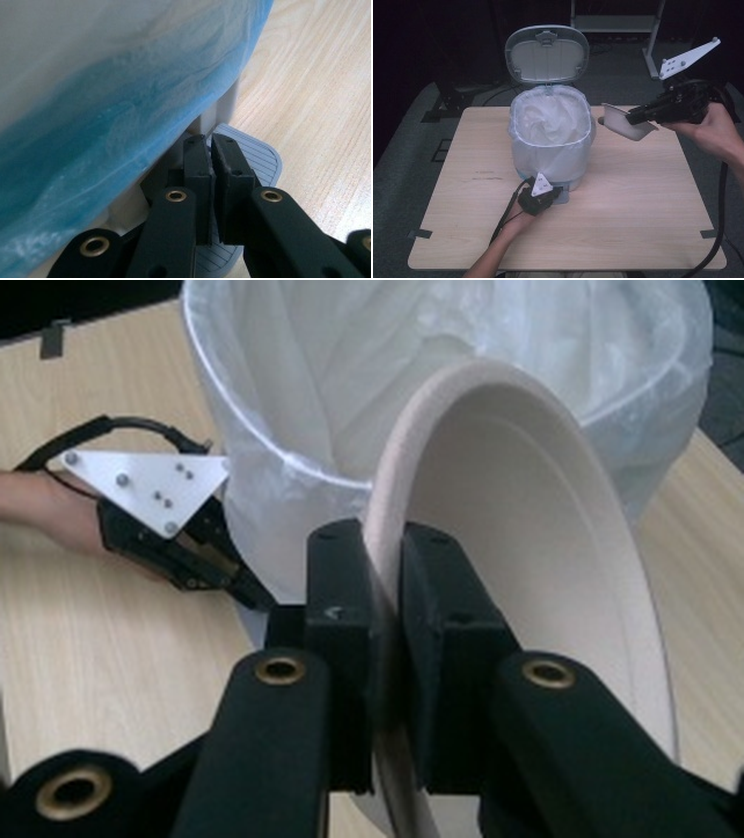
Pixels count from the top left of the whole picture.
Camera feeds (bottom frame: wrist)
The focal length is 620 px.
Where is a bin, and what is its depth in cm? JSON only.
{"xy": [452, 313], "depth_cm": 37.1}
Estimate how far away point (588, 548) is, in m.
0.201
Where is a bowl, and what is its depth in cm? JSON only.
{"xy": [550, 538], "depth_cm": 20.1}
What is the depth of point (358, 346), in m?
0.395
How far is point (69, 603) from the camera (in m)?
0.462
